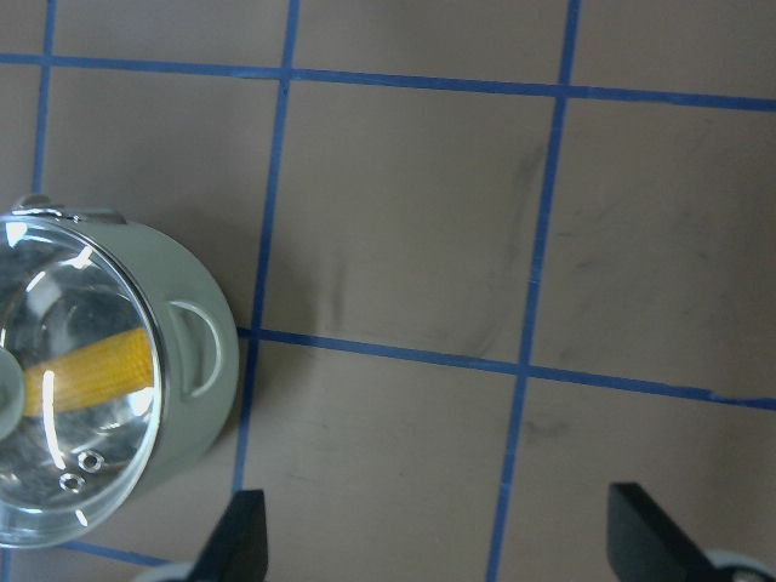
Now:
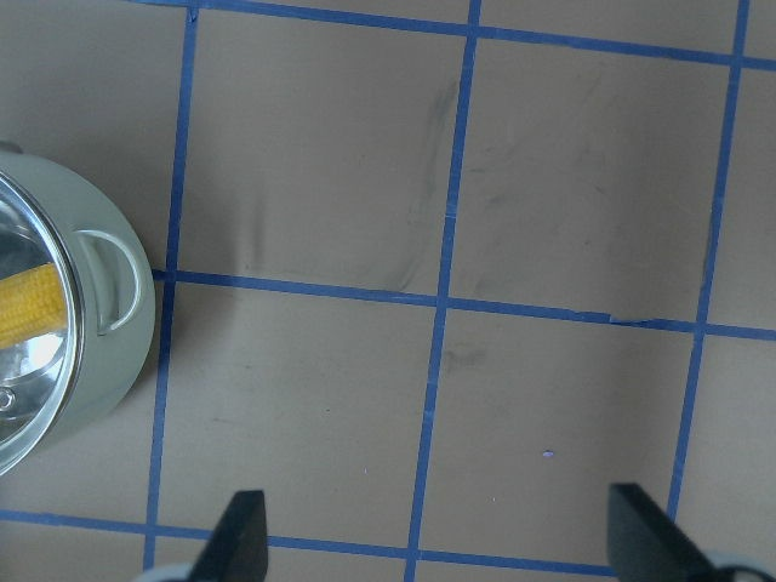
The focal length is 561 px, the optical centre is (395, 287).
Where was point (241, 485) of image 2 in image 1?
[314, 545]
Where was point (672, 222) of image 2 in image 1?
out of view
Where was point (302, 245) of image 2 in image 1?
[381, 307]
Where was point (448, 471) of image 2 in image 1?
[525, 548]
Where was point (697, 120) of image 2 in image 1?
out of view
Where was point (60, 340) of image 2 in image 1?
[148, 398]
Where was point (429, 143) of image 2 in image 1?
[513, 206]
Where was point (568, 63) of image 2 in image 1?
[666, 122]
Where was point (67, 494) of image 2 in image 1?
[153, 536]
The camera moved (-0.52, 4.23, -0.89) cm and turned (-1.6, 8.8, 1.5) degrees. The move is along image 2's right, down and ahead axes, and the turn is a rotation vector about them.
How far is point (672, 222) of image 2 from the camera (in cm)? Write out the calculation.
Same point in image 1: out of view, so can't triangulate
Depth by eye ~ 50.1 cm
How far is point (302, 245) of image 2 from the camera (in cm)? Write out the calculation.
Same point in image 1: (381, 307)
Lens distortion: small
With the camera's turn undone = (381, 307) rotated by (1.6, -8.8, -1.5) degrees = (294, 293)
Parallax in y = 293 - 245 = 48 px
Pixels from centre = 293 - 287 = 6 px
Depth = (focal length * move down - pixels from centre * move ahead) / parallax = (561 * 4.23 - 6 * (-0.89)) / 48 = (2373.03 - (-5.34)) / 48 = 2378.37 / 48 = 49.5 cm
